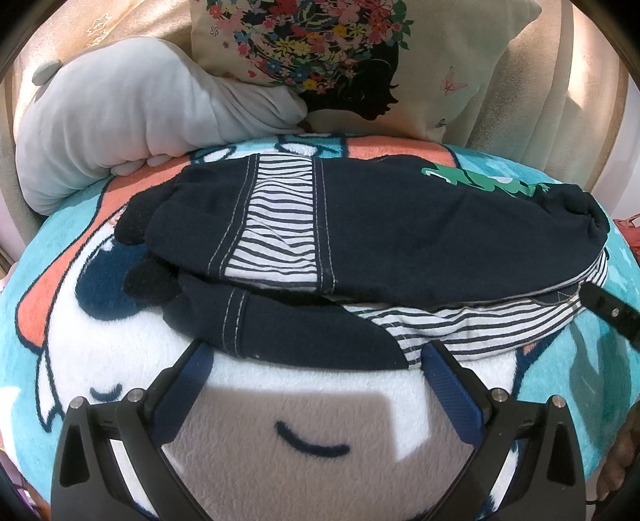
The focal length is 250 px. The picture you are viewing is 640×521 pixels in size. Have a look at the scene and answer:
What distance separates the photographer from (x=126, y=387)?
0.287ft

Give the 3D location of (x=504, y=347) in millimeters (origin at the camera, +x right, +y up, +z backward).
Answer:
(93, -42, -93)

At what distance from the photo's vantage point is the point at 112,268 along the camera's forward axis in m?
0.135

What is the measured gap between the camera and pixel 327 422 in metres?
0.083

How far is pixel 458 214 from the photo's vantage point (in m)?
0.134

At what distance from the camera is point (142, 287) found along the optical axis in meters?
0.107

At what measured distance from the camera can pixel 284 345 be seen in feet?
0.313

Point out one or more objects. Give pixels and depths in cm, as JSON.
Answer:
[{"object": "floral cushion", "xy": [360, 60], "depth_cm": 16.0}, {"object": "cartoon blanket", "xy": [279, 421], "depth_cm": 8.3}]

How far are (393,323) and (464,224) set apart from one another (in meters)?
0.080

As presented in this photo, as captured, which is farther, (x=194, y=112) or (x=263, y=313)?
(x=194, y=112)

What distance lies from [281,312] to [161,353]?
2.83 inches

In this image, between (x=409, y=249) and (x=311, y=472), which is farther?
(x=409, y=249)

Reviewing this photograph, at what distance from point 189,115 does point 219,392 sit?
0.772 feet

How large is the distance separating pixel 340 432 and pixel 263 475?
37mm

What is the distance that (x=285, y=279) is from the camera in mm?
103

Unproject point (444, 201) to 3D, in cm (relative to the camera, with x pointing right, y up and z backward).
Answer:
(7.7, 3.7, -13.7)

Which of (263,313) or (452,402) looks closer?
(452,402)

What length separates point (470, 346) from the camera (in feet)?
0.311
